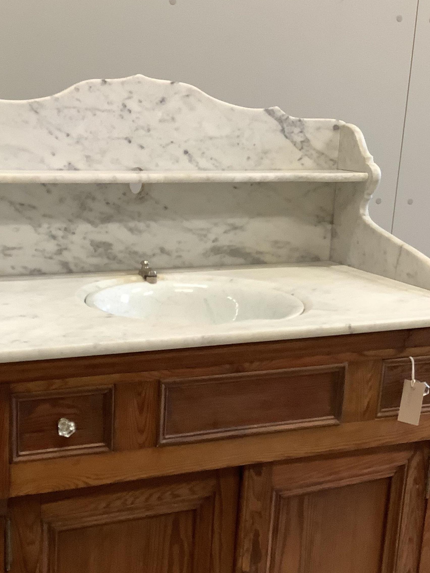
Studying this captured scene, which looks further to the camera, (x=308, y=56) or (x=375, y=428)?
(x=308, y=56)

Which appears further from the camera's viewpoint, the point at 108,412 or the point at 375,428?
the point at 375,428

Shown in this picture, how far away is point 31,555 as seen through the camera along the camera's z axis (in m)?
1.29

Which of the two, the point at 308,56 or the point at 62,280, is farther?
the point at 308,56

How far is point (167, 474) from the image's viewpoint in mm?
1350

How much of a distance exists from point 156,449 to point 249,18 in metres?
1.19

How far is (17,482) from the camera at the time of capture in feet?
4.04

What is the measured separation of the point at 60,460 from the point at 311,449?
449 mm

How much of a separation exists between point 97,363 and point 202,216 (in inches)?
27.4

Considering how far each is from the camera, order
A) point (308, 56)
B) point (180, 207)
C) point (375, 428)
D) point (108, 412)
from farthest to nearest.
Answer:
point (308, 56)
point (180, 207)
point (375, 428)
point (108, 412)

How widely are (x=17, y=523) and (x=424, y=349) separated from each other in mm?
756

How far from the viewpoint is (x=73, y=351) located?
1207mm

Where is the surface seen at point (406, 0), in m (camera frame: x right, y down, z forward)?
(0.48, -0.72, 2.26)

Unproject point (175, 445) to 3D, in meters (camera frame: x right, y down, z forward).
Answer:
(-0.06, 0.25, 1.34)

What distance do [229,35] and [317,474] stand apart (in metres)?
1.10

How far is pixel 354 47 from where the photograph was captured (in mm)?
2229

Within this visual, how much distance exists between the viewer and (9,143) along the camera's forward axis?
166 cm

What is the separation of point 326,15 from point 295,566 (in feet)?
4.39

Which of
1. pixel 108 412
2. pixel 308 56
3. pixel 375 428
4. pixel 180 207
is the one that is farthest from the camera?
pixel 308 56

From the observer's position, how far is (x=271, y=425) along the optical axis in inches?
55.8

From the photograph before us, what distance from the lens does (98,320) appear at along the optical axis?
1.36 meters

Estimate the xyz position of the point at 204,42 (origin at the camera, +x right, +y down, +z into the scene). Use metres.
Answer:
(-0.03, -0.57, 2.06)

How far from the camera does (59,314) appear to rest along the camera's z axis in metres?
1.40
